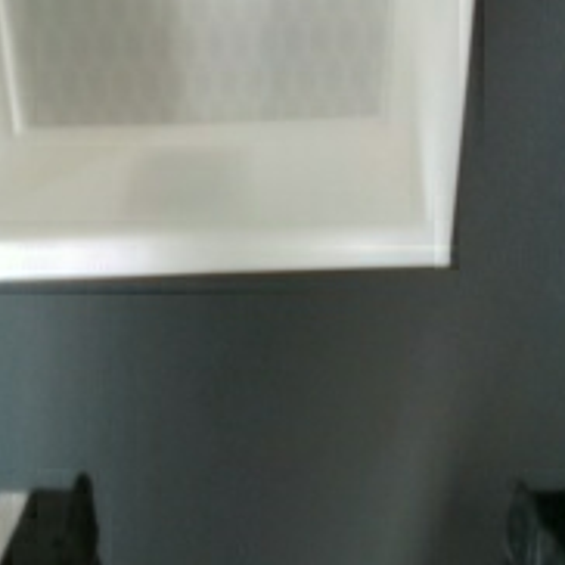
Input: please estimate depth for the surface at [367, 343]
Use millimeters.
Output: approx. 152 millimeters
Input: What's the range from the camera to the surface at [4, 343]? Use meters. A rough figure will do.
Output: approx. 0.15 meters
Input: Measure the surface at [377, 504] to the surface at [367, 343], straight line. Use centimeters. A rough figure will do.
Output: approx. 4 centimeters
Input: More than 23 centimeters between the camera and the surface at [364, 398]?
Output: no
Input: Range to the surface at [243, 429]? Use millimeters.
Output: approx. 159 millimeters
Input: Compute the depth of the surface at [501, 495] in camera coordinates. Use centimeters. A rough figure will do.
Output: approx. 17 centimeters
